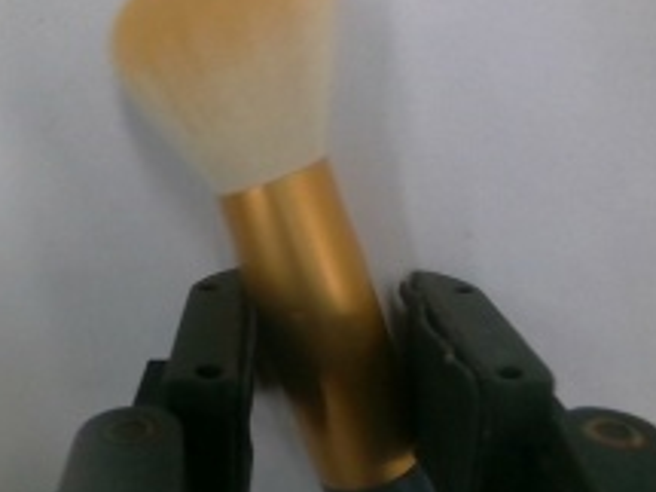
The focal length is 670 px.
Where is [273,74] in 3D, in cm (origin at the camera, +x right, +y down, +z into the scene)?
(-0.7, -2.1, 8.4)

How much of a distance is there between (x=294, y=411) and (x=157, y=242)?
0.116 feet

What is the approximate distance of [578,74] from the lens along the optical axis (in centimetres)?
10.5

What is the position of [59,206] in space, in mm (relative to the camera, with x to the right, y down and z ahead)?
(-42, -6, 102)

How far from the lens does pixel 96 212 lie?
4.02 inches

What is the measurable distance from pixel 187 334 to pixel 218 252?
3.1 cm

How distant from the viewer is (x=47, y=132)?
10.0 cm

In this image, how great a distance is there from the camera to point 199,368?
2.76 inches

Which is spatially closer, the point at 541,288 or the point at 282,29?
the point at 282,29

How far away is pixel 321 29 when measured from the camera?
9.7 centimetres

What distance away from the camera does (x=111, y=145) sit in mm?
101

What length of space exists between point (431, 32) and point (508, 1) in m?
0.01

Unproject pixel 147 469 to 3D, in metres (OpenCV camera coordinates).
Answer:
(-0.017, 0.021, 0.059)

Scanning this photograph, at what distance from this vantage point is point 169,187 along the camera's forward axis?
10.3 centimetres

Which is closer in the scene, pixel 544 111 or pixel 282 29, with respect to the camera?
pixel 282 29

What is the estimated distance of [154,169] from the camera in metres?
0.10

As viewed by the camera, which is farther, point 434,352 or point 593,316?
point 593,316

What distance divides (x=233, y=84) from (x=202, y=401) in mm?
39

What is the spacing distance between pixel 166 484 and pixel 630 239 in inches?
3.28

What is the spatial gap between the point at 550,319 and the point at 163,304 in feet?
0.20

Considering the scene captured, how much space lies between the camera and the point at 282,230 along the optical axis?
82 millimetres
